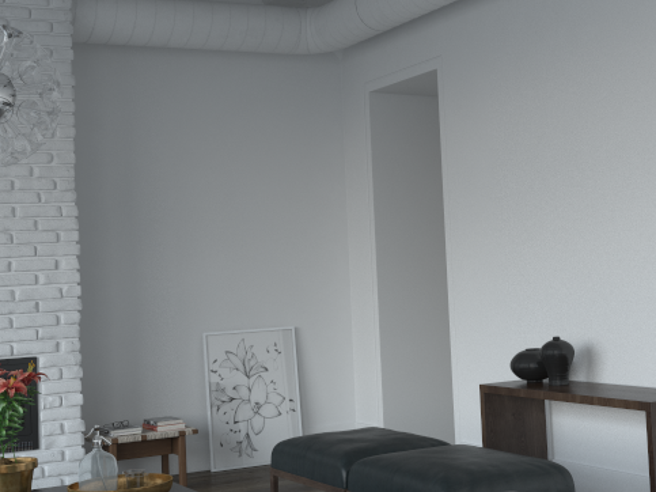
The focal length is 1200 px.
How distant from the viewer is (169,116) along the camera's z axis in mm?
8006

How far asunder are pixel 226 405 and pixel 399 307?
4.29 ft

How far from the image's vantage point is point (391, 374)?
8.15 meters

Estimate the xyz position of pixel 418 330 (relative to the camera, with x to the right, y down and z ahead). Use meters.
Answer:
(0.62, 0.58, 8.25)

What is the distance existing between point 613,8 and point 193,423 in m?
3.93

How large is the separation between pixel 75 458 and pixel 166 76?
8.23ft

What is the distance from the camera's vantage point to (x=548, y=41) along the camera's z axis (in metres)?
6.21

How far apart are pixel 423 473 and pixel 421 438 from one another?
2.81 feet

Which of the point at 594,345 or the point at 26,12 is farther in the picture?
the point at 26,12

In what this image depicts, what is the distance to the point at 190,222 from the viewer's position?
804 centimetres

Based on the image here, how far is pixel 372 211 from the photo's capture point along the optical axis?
815 cm

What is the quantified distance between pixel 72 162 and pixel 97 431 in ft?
9.05

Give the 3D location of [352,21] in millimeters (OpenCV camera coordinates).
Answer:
(150, -1384, 7393)

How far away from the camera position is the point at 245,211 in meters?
8.19

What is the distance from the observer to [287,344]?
824 cm

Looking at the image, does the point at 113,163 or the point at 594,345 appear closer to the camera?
the point at 594,345

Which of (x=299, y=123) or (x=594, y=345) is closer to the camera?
(x=594, y=345)

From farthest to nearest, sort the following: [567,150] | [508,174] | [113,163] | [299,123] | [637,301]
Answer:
[299,123], [113,163], [508,174], [567,150], [637,301]

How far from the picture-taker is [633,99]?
5.59m

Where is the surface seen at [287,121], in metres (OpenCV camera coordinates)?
(-0.28, -0.86, 8.34)

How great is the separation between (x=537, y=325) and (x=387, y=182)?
6.94 ft

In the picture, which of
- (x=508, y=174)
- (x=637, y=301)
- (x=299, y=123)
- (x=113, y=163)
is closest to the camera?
(x=637, y=301)

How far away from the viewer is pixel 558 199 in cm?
618
